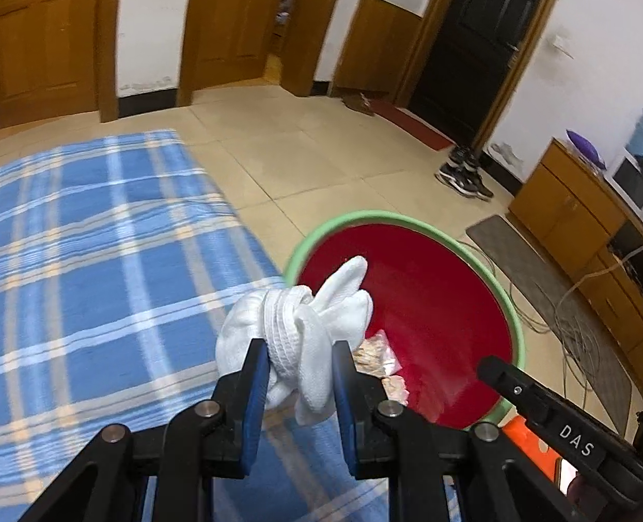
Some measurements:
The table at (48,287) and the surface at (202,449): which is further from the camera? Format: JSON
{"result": "table at (48,287)"}
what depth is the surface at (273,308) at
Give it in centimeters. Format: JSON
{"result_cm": 12.5}
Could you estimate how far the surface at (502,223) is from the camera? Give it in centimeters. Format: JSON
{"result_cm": 161.0}
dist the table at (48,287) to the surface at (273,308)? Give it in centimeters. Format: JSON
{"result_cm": 17.7}
